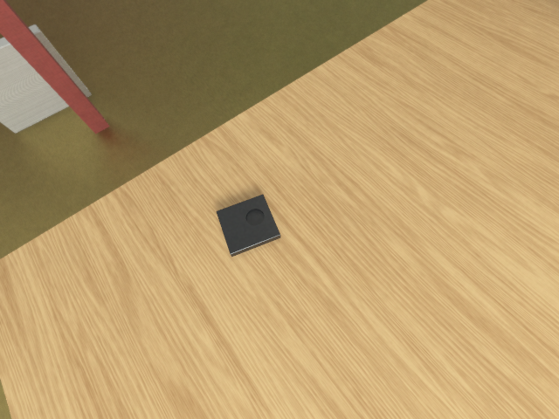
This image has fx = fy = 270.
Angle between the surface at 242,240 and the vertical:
90°
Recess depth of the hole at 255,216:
0.5 cm
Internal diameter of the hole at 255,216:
2.2 cm
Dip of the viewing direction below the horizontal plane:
64°
